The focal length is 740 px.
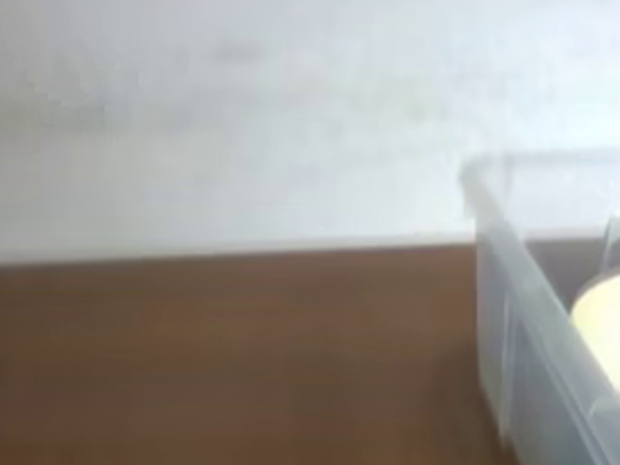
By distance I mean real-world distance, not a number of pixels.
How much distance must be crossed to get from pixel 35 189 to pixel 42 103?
7.5 centimetres

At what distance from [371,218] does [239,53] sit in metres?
0.17

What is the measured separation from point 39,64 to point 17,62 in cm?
1.8

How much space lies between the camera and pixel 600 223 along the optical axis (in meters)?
0.44

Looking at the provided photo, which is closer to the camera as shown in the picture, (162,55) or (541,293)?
(541,293)

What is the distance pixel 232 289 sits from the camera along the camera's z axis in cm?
58.8

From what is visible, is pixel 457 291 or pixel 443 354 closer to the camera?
pixel 443 354

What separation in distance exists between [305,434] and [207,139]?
0.29 meters

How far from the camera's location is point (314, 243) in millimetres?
650

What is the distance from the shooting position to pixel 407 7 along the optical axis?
58.3 cm

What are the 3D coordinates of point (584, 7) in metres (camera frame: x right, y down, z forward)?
(0.209, -0.170, 0.584)

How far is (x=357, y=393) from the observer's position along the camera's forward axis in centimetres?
45.5

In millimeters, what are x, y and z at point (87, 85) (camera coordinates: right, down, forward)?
(-179, -118, 599)

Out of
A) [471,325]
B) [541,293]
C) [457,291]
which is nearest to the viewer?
[541,293]

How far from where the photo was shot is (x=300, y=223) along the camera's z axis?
2.109 ft

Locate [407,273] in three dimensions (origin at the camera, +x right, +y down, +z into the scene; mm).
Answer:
(79, 34, 601)

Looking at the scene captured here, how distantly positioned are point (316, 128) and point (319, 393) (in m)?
0.24

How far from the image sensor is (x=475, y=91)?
606mm

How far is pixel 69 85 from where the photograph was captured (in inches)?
23.58

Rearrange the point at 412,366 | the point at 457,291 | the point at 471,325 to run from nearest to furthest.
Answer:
the point at 412,366 → the point at 471,325 → the point at 457,291

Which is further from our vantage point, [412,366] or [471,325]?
[471,325]

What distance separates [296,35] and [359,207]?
0.494ft

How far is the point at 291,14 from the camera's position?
1.914ft
